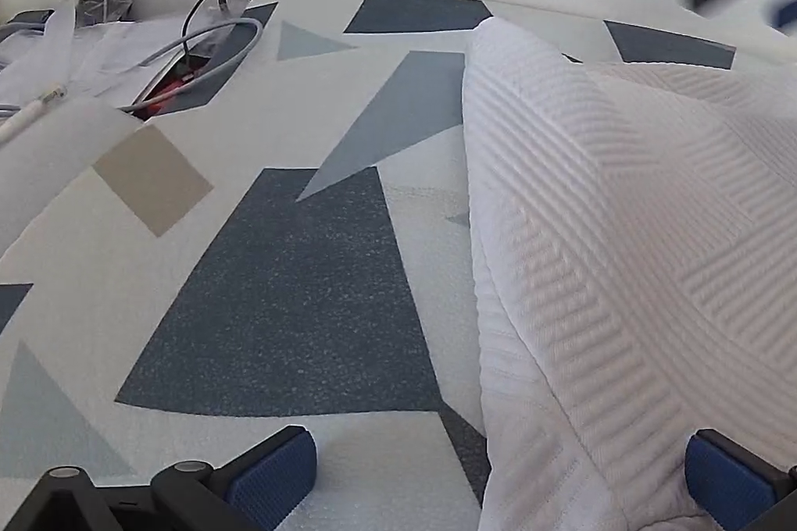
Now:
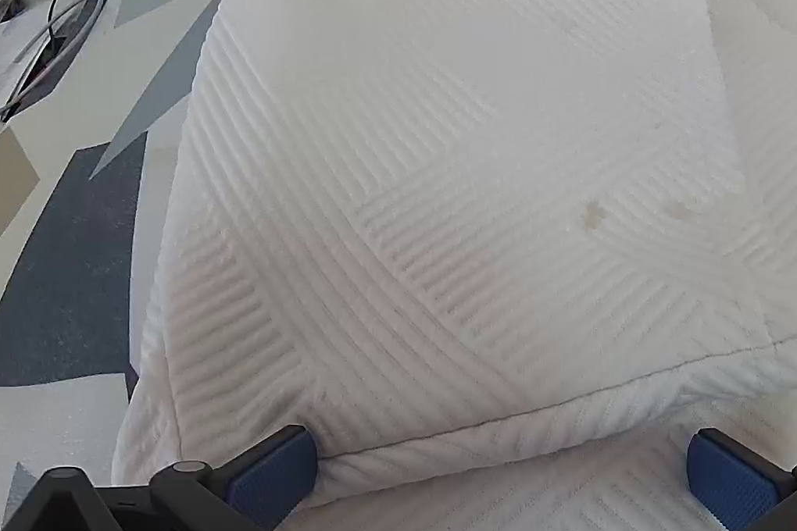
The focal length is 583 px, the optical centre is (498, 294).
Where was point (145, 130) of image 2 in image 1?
[372, 165]
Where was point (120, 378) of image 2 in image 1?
[425, 416]
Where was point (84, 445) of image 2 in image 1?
[373, 493]
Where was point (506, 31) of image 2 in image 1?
[736, 151]
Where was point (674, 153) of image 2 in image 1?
out of view
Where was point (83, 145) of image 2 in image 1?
[275, 165]
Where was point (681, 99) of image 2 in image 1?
out of view
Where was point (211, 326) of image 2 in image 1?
[594, 361]
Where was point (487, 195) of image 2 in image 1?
[779, 281]
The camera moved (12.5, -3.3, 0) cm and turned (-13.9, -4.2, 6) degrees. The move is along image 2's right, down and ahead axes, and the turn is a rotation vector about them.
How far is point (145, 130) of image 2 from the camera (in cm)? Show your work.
In image 1: (372, 165)
Lens distortion: too large to triangulate
Estimated depth ≈ 24.1 cm
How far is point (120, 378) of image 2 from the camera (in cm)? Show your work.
In image 1: (425, 416)
Lens distortion: too large to triangulate
Estimated depth ≈ 17.1 cm
